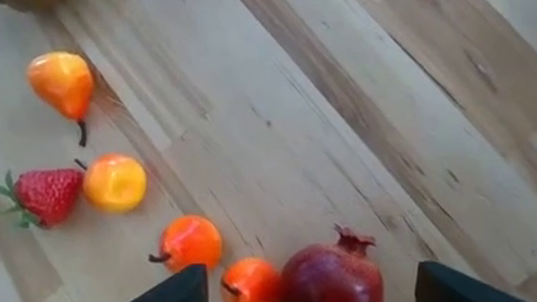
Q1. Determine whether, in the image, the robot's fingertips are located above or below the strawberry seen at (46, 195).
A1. Below.

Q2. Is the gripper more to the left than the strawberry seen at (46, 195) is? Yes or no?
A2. No.

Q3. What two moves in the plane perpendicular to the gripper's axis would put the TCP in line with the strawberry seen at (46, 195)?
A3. Left 13.5 centimeters, down 2.4 centimeters.

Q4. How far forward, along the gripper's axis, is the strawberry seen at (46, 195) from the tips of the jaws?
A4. Approximately 12.8 centimeters.

